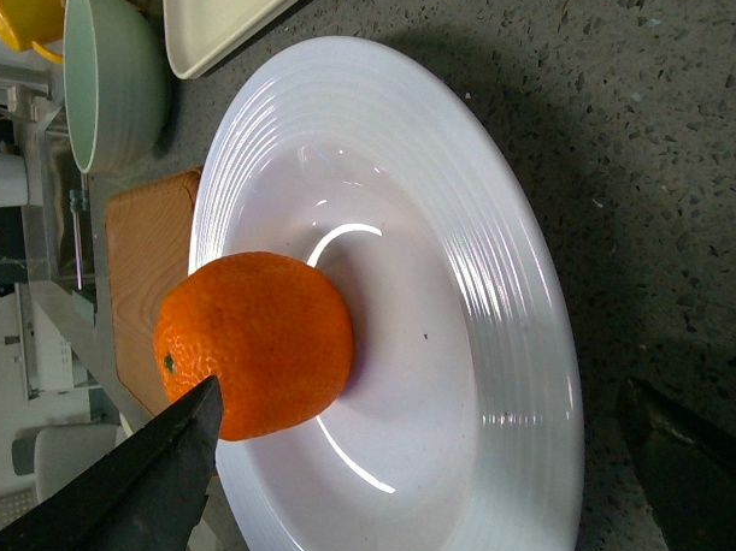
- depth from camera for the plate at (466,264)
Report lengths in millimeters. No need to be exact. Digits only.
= 115
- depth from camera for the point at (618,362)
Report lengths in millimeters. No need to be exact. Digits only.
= 117
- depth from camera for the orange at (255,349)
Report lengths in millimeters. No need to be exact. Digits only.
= 158
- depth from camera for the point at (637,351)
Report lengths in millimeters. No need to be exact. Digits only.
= 113
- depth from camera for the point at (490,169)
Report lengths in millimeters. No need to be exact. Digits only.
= 104
